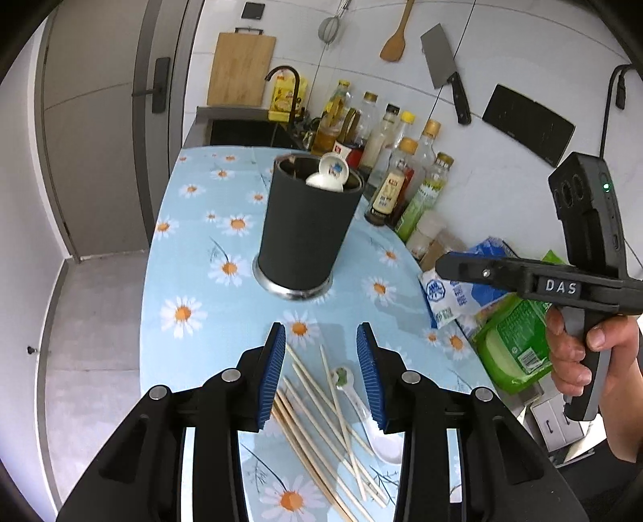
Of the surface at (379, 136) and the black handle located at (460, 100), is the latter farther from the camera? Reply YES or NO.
NO.
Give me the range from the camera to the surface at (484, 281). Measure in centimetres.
The surface at (484, 281) sits about 14.2 centimetres away.
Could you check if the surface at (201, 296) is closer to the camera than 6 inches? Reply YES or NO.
NO.
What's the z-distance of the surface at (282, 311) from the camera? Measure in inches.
Maybe 12.4 inches.
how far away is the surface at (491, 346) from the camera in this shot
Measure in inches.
Around 12.8 inches.
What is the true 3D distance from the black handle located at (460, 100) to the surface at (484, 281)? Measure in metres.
Roughly 0.429 metres in a straight line.
